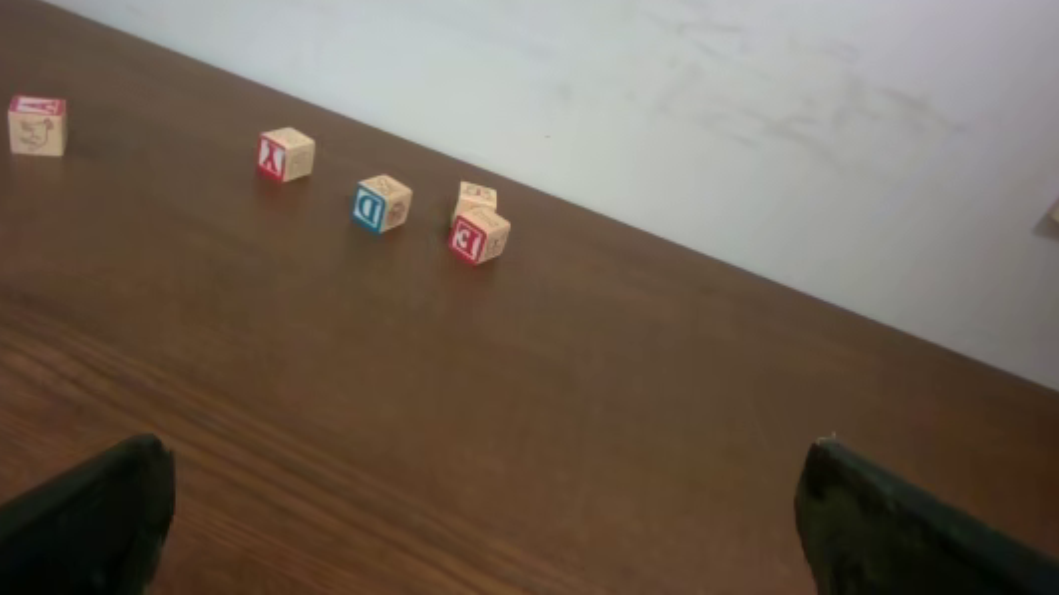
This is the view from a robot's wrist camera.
The red-faced cube at (286, 148) has a width of 4 cm.
The distance between the camera and the red-faced cube at (286, 148) comes out to 49 cm.
The block at (383, 196) is approximately 4 cm in width.
